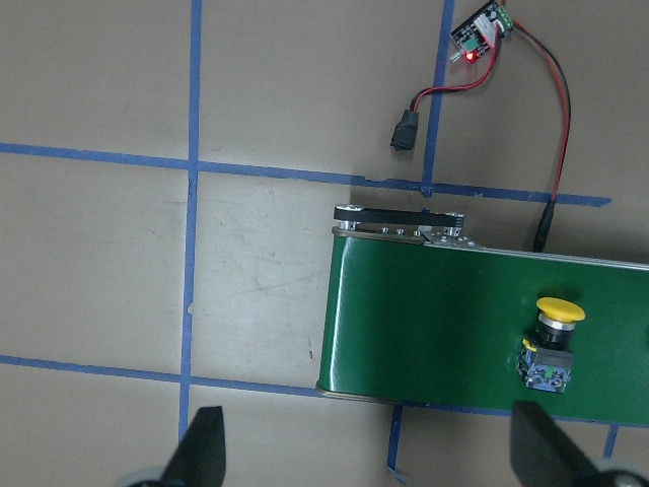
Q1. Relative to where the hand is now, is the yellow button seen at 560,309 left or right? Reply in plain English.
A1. The side of the gripper that the yellow button seen at 560,309 is on is the right.

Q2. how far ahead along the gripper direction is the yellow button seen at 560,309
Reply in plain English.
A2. Projected onto the approach axis, the distance from the fingertips to the yellow button seen at 560,309 comes to 244 mm.

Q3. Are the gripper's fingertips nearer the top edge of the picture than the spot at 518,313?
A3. No.

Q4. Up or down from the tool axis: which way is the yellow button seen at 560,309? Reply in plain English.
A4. In the gripper's own frame, pointing straight at the yellow button seen at 560,309 requires the gripper to move down.

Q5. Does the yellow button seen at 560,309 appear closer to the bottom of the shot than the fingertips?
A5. No.

